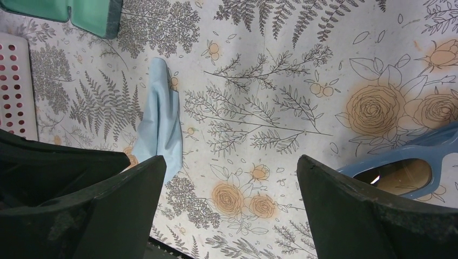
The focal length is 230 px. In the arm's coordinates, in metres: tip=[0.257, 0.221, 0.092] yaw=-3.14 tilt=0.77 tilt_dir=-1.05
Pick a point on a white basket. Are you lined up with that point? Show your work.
White basket: at (18, 120)
Where the gripper would land if lowered vertically: (270, 132)
Error right in the picture ≈ -0.411 m
Error up in the picture ≈ -0.010 m, after correcting for the viewing angle (in raw pixels, the point is above the landing spot)
Picture right, in the arm's axes = (cos(yaw), sin(yaw)) = (cos(-3.14), sin(-3.14)) = (-1.000, -0.002)
Picture up, in the arm's axes = (-sin(yaw), cos(yaw)) = (0.002, -1.000)
Move = error right × picture right + error up × picture up = -0.411 × (-1.000, -0.002) + (-0.010) × (0.002, -1.000) = (0.411, 0.011) m
New position = tip + move = (0.257, 0.221) + (0.411, 0.011) = (0.668, 0.232) m
Distance to move = √(0.411² + 0.011²) = 0.411 m
Lined up (within 0.02 m)? 0.411 ≥ 0.02, so no
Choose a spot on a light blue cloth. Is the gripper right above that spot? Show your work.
Light blue cloth: at (159, 140)
Where the gripper would land if lowered vertically: (270, 132)
Error right in the picture ≈ -0.126 m
Error up in the picture ≈ -0.018 m
Picture right, in the arm's axes = (cos(yaw), sin(yaw)) = (cos(-3.14), sin(-3.14)) = (-1.000, -0.002)
Picture up, in the arm's axes = (-sin(yaw), cos(yaw)) = (0.002, -1.000)
Move = error right × picture right + error up × picture up = -0.126 × (-1.000, -0.002) + (-0.018) × (0.002, -1.000) = (0.126, 0.018) m
New position = tip + move = (0.257, 0.221) + (0.126, 0.018) = (0.383, 0.239) m
Distance to move = √(0.126² + 0.018²) = 0.127 m
Lined up (within 0.02 m)? 0.127 ≥ 0.02, so no
